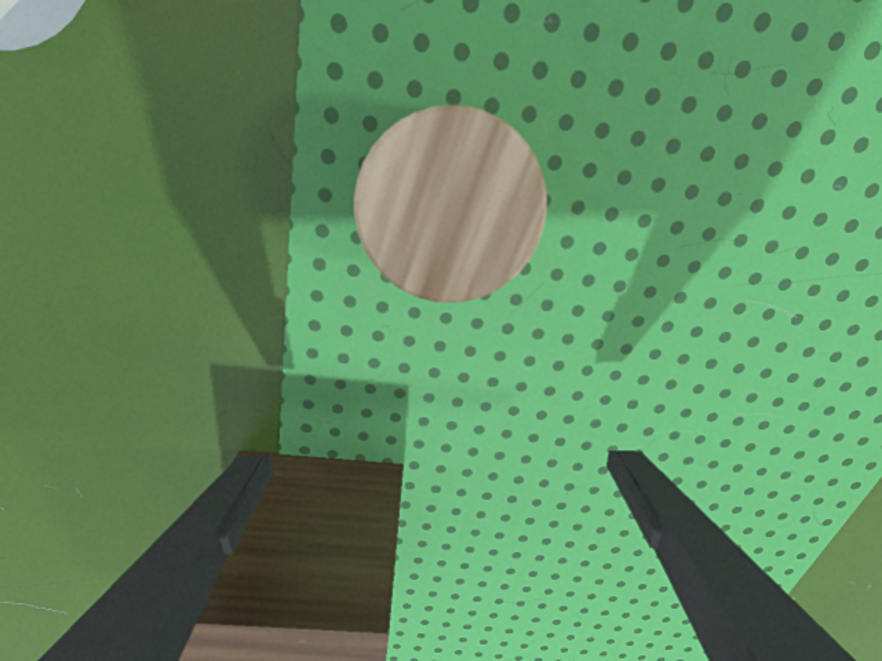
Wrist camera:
Advance the TCP 1.1 cm along its approach direction: would it remain short of point (383, 24)?
yep
The cylinder: does the gripper go up or down in its camera picture to point straight at it?
up
Looking at this frame, how far are the fingertips from the block? Roughly is fine.
5 cm
If the end effector travels 2 cm straight along where it's pointed, does it stop short of point (601, 642)?
yep
Sideways move to line up with point (11, 131), please. Roughly is fine.
left 11 cm
Work out whether, in its camera frame, the gripper shifts up or down to point straight at point (601, 642).
down
